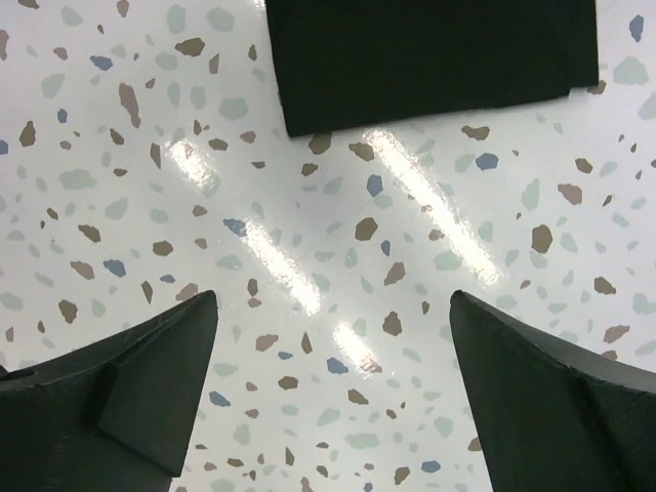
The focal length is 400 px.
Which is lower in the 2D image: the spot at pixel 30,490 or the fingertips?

The spot at pixel 30,490.

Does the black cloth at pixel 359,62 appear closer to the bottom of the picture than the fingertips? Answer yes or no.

No.

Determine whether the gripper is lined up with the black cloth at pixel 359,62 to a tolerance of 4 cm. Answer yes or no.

yes

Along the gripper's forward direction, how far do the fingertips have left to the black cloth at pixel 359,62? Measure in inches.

7.5 in.

